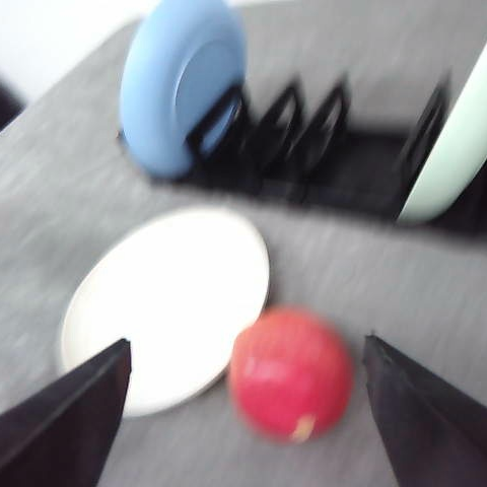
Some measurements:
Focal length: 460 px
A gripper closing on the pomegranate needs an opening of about 77 millimetres.
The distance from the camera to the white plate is 426 millimetres.
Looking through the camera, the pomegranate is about 261 millimetres away.
